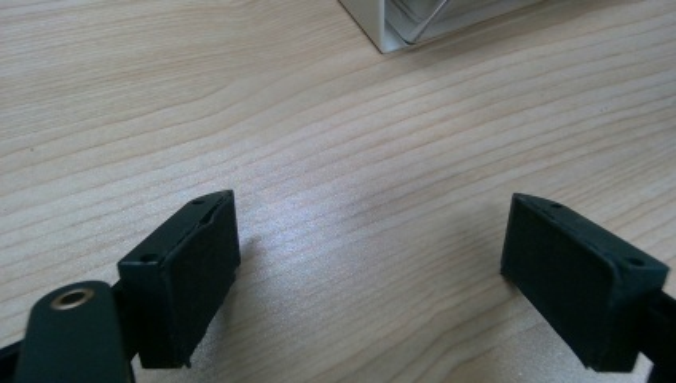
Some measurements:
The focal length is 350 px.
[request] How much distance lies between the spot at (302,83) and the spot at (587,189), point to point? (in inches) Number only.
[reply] 4.3
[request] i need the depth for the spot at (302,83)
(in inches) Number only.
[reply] 5.4
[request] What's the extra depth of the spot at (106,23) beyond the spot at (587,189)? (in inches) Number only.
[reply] 1.5
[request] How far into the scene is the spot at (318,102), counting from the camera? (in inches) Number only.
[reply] 5.2
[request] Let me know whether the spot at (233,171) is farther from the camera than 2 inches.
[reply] Yes
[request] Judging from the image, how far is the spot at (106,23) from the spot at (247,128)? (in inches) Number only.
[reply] 3.6
